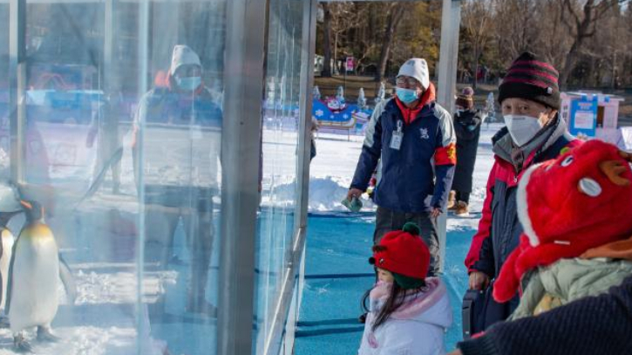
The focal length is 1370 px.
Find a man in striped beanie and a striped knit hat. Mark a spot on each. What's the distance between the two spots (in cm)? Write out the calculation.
Man in striped beanie: at (490, 256), depth: about 463.4 cm
Striped knit hat: at (531, 81), depth: about 441.7 cm
Gap across the image: about 57.6 cm
Depth gap = 463.4 - 441.7 = 21.7 cm
Distance = sqrt(gap across the image^2 + depth gap^2) = sqrt(57.6^2 + 21.7^2) = 61.6 cm
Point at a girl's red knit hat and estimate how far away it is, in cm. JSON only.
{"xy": [403, 255], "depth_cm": 410.4}
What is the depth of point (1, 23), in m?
2.251
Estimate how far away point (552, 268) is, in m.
2.896
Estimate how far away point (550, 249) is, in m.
2.880
